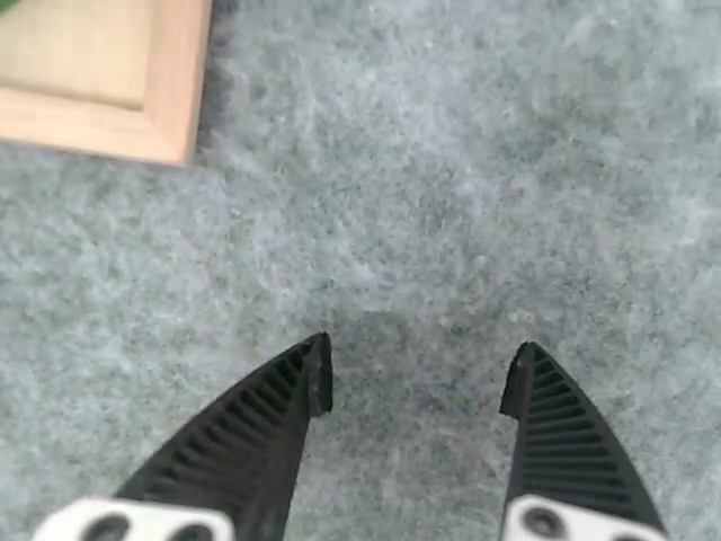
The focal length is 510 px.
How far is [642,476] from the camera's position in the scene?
0.142 metres

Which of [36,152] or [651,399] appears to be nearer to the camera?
[36,152]

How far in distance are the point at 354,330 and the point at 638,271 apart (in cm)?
7.8

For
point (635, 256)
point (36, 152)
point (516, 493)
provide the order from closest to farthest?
point (516, 493), point (36, 152), point (635, 256)

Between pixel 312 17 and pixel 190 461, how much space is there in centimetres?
9.7

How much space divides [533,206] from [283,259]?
0.211ft

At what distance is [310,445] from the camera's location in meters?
0.124

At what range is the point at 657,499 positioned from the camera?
143mm

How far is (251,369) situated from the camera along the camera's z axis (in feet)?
0.399

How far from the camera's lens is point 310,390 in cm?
10.9

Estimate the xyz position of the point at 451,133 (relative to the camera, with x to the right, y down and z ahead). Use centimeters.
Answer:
(2.4, -3.2, 12.5)

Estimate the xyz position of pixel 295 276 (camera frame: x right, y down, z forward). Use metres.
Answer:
(-0.014, 0.003, 0.122)

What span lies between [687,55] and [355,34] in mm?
88

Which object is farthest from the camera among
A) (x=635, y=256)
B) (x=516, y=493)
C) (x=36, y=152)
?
(x=635, y=256)

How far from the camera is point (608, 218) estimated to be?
13.4cm

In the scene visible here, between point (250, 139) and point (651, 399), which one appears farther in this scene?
point (651, 399)

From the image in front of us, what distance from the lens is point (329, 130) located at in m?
0.121

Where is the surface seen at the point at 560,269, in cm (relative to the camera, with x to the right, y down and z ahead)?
(5.3, 0.2, 13.3)

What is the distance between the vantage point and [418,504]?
0.129 meters

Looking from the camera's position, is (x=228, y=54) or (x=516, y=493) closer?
(x=516, y=493)

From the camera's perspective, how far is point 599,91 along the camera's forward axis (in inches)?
5.15

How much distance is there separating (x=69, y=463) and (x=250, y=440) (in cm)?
5.4

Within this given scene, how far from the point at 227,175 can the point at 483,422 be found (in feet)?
0.289
